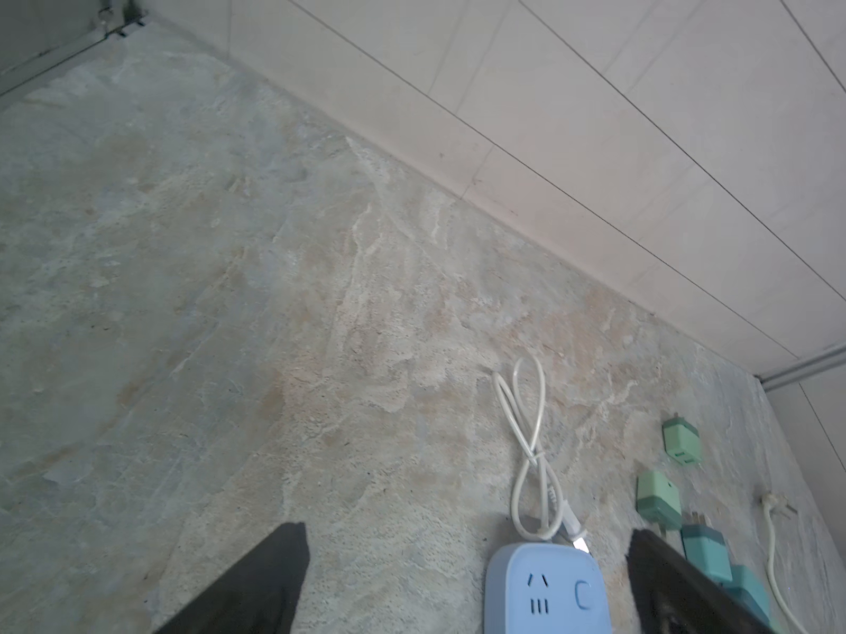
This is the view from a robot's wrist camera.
Is the gripper going to be short of the teal plug at pixel <704, 544> even after moving 8 centimetres in the direction it points? True or false?
true

to point at the teal plug at pixel <704, 544> how must the gripper move in left right and up down
Roughly is fine. Use a full sentence.
In the plane at right angles to the fingers, the tool must move to align with the teal plug at pixel <704, 544> by 26 centimetres to the right and 27 centimetres down.

